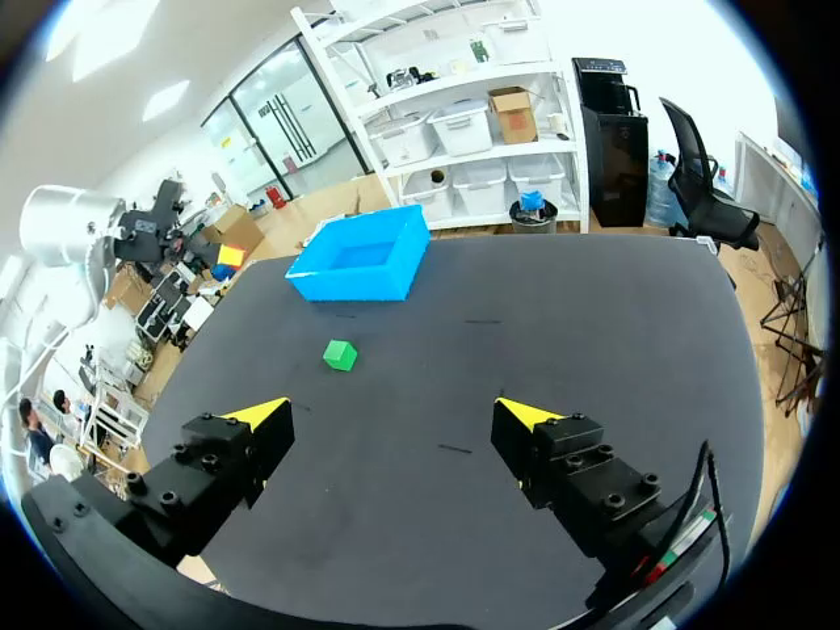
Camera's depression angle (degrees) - 46 deg
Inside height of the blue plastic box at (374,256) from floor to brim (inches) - 2.8 inches
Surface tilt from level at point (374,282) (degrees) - 87 deg
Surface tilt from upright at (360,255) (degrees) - 87 deg
